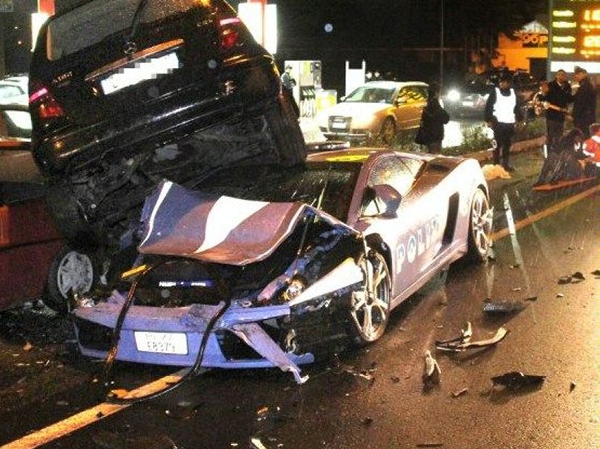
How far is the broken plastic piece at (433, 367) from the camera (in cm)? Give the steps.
Edges: (430, 350), (429, 384)
Real size ≈ 21.6 cm
Apparent size = √((430 − 429)² + (384 − 350)²) = 34 px
Focal length ≈ 970 px
Depth = focal length × real size / apparent size = 970 × 21.6 / 34 = 616.2 cm
